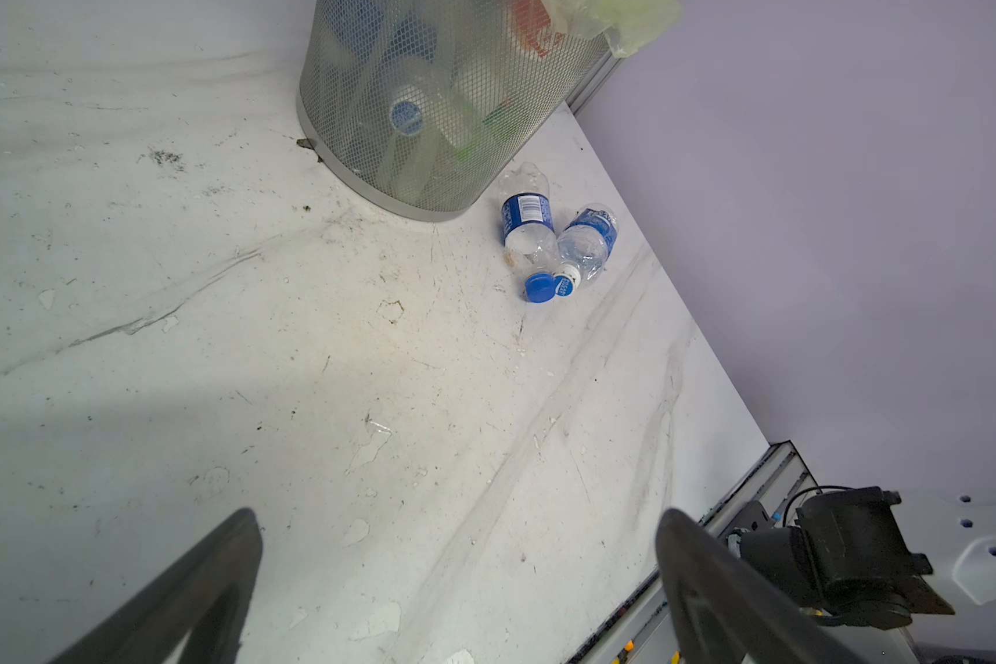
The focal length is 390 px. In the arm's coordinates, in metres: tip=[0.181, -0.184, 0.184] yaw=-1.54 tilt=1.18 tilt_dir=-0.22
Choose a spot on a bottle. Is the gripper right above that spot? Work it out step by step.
Bottle: at (586, 241)
Going straight down, the gripper lands at: (290, 587)
Gap right in the image ≈ 0.240 m
Gap up in the image ≈ 0.320 m
Image right, in the arm's axes = (cos(yaw), sin(yaw)) = (cos(-1.54), sin(-1.54)) = (0.031, -1.000)
Image up, in the arm's axes = (-sin(yaw), cos(yaw)) = (1.000, 0.031)
Move = gap right × image right + gap up × image up = 0.240 × (0.031, -1.000) + 0.320 × (1.000, 0.031) = (0.327, -0.230) m
New position = tip + move = (0.181, -0.184) + (0.327, -0.230) = (0.508, -0.414) m
Length of the move = √(0.327² + (-0.230)²) = 0.400 m
Lined up (within 0.02 m)? 0.400 ≥ 0.02, so no
